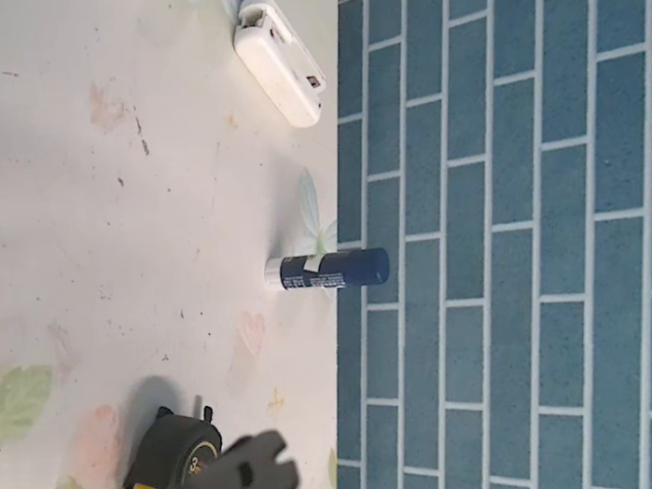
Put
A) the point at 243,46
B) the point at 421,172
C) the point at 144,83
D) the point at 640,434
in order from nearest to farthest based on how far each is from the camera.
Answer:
the point at 144,83, the point at 243,46, the point at 640,434, the point at 421,172

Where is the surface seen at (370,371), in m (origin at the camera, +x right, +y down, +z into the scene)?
(0.042, 0.128, 0.657)

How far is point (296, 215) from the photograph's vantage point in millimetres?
572

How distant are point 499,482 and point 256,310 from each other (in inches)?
11.41

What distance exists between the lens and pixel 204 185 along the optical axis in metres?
0.445

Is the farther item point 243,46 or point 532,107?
point 532,107

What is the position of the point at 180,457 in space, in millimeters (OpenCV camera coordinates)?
(-84, 115, 337)

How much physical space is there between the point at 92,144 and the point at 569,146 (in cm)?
42.4

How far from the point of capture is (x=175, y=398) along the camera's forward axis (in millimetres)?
400

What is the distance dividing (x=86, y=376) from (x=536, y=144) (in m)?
0.451

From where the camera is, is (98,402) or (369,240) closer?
(98,402)

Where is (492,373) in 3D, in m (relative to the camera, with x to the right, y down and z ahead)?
(0.152, 0.119, 0.611)

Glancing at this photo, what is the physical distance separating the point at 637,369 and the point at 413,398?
0.629ft

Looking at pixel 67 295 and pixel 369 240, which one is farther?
pixel 369 240

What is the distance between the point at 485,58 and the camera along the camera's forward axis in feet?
2.102

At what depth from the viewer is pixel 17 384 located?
28.9cm

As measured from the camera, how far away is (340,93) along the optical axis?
27.41 inches

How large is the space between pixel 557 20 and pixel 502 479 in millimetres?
385

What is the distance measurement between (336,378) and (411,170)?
21.3 cm

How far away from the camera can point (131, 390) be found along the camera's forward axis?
36.2 centimetres

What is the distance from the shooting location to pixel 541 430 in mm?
590

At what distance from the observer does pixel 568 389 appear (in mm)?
586

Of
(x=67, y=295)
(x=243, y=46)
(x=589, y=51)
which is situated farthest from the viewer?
(x=589, y=51)
